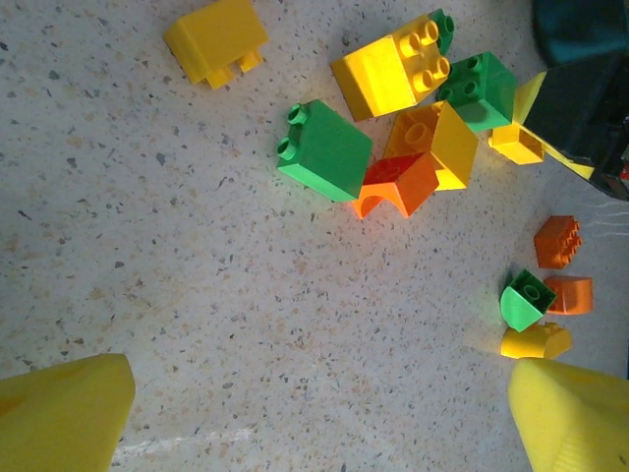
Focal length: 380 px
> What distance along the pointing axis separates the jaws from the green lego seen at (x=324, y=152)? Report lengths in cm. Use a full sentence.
Counting only the direction the gripper points, the green lego seen at (x=324, y=152) is ahead of the jaw tips by 9.7 centimeters.
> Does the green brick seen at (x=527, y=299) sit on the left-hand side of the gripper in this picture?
nope
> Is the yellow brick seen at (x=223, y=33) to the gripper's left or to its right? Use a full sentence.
The side of the gripper that the yellow brick seen at (x=223, y=33) is on is the left.
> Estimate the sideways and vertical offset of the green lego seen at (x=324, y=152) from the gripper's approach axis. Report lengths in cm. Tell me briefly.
Go 0.1 centimeters to the right and 2.9 centimeters up.
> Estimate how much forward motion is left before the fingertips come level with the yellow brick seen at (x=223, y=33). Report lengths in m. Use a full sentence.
In the pointing direction, the distance still to close between the jaws and the yellow brick seen at (x=223, y=33) is 0.085 meters.
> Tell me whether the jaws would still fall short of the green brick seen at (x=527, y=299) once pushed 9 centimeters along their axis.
yep
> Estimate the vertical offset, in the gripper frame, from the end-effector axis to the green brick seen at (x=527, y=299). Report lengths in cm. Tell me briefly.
The gripper should go 10.4 centimeters down.
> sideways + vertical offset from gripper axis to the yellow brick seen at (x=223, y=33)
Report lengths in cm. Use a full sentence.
It's 3.5 centimeters to the left and 7.5 centimeters up in the gripper's frame.
